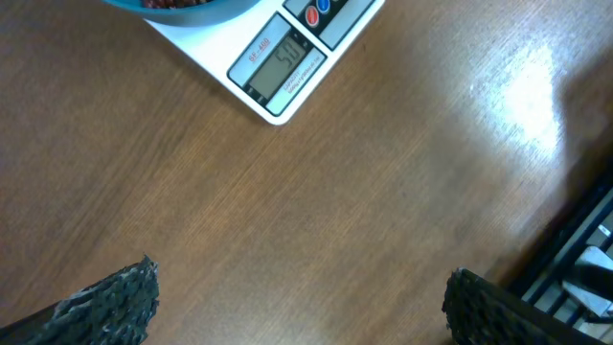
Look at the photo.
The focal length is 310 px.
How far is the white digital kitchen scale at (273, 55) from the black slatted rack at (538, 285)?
0.308 m

